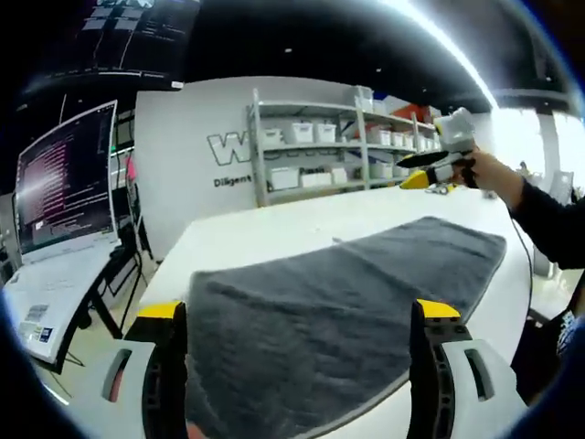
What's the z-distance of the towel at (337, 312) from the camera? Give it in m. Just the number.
0.24
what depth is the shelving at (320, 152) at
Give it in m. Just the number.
3.07
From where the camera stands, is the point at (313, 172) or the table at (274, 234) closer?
table at (274, 234)
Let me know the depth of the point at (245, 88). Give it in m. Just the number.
2.45
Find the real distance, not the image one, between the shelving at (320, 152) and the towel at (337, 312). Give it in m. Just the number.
3.11
